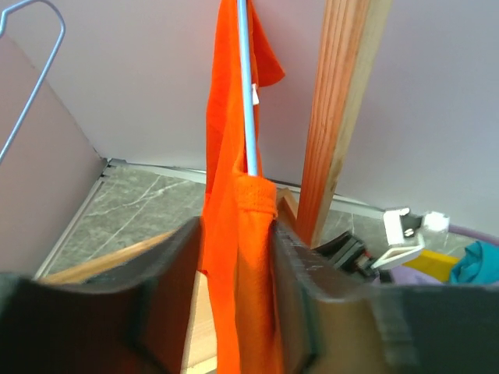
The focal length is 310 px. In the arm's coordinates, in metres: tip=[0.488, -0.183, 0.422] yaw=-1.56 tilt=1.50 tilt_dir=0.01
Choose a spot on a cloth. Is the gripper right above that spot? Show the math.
Cloth: at (239, 212)
Spot straight below the gripper: (236, 225)
Error right in the picture ≈ 0.002 m
Error up in the picture ≈ 0.001 m
Picture right, in the arm's axes = (cos(yaw), sin(yaw)) = (cos(-1.56), sin(-1.56)) = (0.011, -1.000)
Picture up, in the arm's axes = (-sin(yaw), cos(yaw)) = (1.000, 0.011)
Move = error right * picture right + error up * picture up = 0.002 * (0.011, -1.000) + 0.001 * (1.000, 0.011) = (0.001, -0.002) m
New position = tip + move = (0.488, -0.183) + (0.001, -0.002) = (0.489, -0.185) m
Distance to move = sqrt(0.001^2 + (-0.002)^2) = 0.002 m
Lined up (within 0.02 m)? 0.002 < 0.02, so yes
